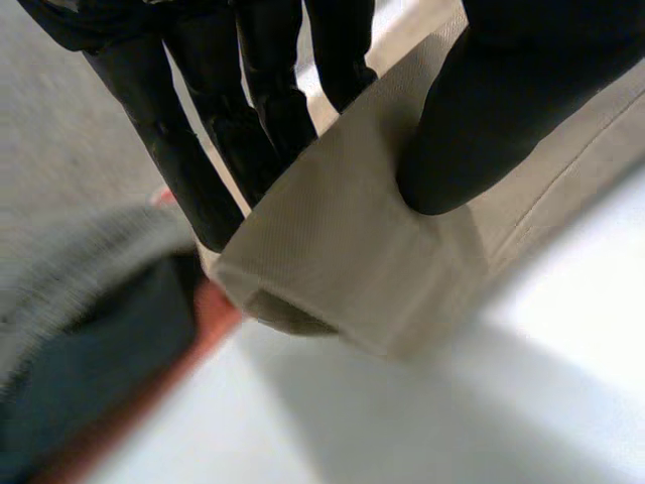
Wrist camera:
- depth from camera for point (171, 293)
[A] 43.2cm [B] 24.0cm [C] 13.3cm [D] 7.4cm
- B
- How distant is point (118, 458) from point (373, 451)?
[A] 20.8cm [B] 14.5cm
- B
- what is distance between point (174, 362) and point (319, 432)
[A] 5.5cm [B] 11.5cm [C] 2.6cm
- B
- Please tell me the depth of point (174, 362) as seen from the camera.
[A] 4.8cm [B] 24.0cm [C] 8.2cm [D] 14.0cm
- B
- If I'm looking through this camera, how far away is point (373, 451)?
[A] 7.1cm [B] 10.5cm [C] 15.4cm
- C
